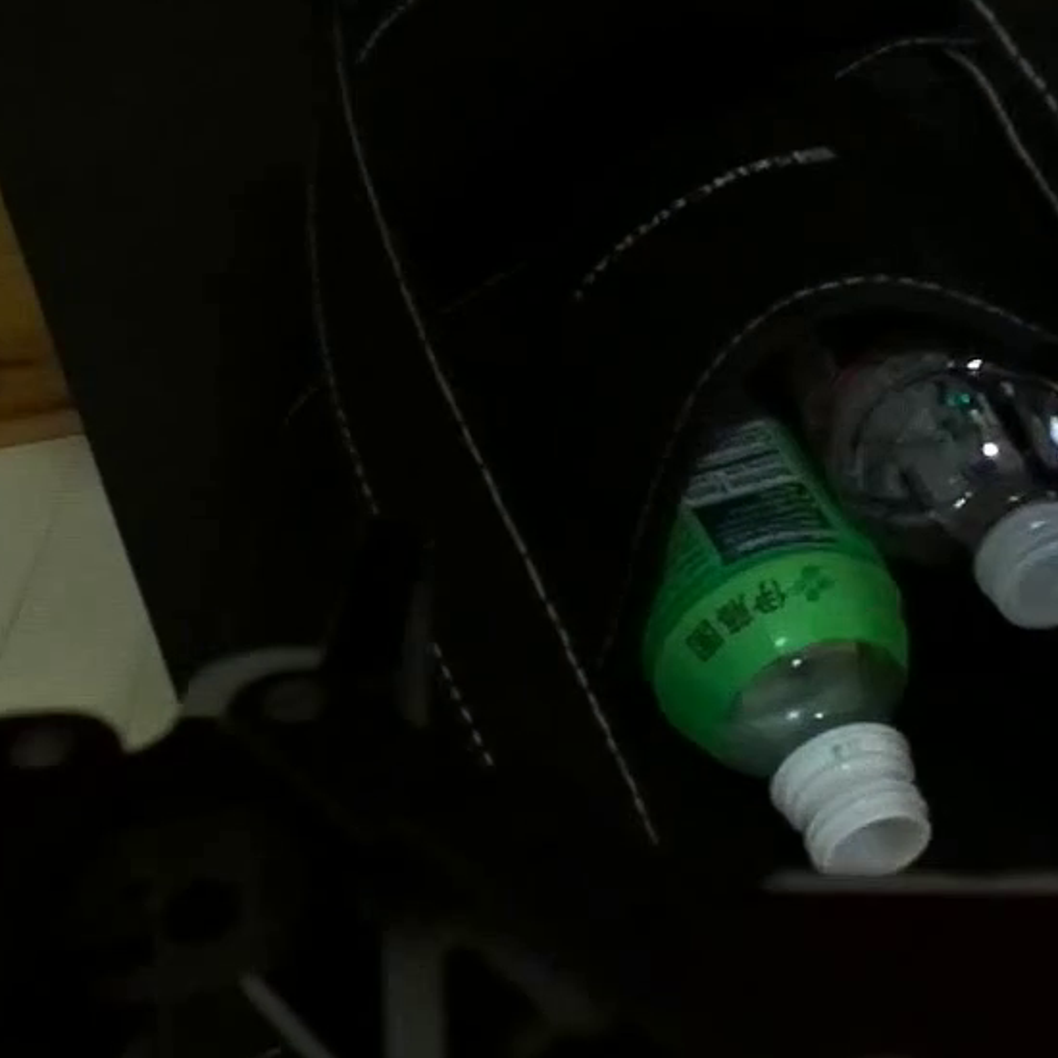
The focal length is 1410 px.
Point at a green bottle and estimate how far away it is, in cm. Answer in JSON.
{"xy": [780, 649], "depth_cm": 30.7}
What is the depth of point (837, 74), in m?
0.473
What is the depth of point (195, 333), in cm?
53.0
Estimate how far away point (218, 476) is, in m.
0.562
